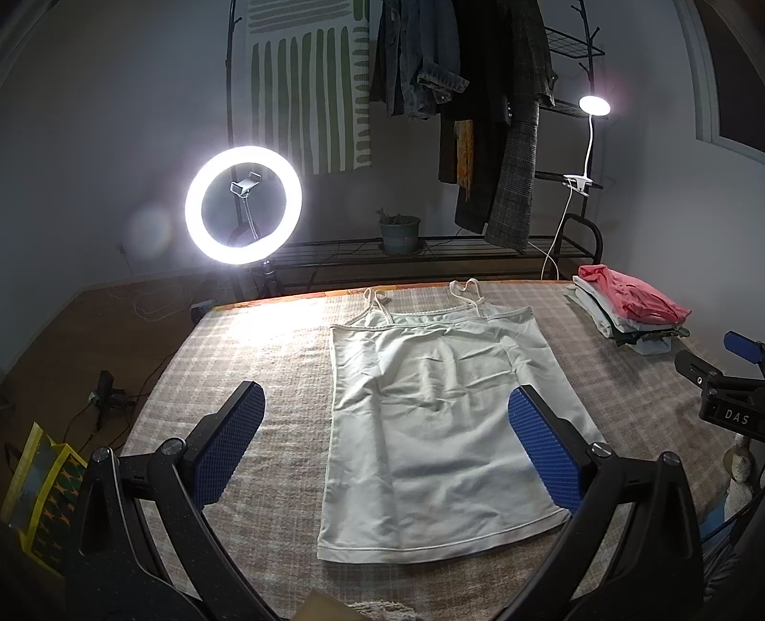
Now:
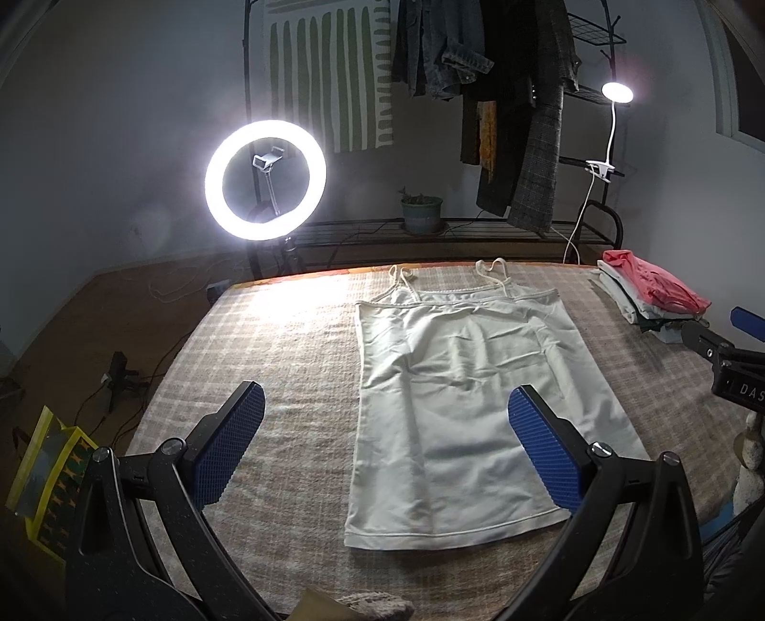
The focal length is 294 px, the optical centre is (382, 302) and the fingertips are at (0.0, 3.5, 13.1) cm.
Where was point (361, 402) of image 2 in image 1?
[333, 424]
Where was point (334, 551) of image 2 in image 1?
[309, 563]
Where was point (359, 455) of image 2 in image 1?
[331, 474]
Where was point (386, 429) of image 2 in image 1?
[357, 449]
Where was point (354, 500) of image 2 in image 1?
[326, 516]
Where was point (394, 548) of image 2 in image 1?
[364, 561]
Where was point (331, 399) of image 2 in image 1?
[305, 421]
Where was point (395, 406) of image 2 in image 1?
[365, 428]
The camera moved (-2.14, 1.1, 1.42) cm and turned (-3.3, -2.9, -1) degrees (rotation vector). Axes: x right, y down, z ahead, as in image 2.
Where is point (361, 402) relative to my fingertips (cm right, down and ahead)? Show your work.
Match in image 1: (333, 424)
Lens distortion: too large to triangulate
Estimated depth ≈ 34.1 cm
Right of the camera ≈ -2.6 cm
Down from the camera ≈ 12.3 cm
Offset = (right, down, depth) − fingertips = (-2.6, 12.3, 34.1) − (0.0, 3.5, 13.1) = (-2.6, 8.8, 21.0) cm
Between the fingers? no
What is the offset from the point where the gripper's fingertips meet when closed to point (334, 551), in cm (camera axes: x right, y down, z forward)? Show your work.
Match in image 1: (309, 563)
Lens distortion: too large to triangulate
Estimated depth ≈ 19.8 cm
Right of the camera ≈ -4.4 cm
Down from the camera ≈ 23.4 cm
Offset = (right, down, depth) − fingertips = (-4.4, 23.4, 19.8) − (0.0, 3.5, 13.1) = (-4.4, 19.9, 6.7) cm
Between the fingers? no
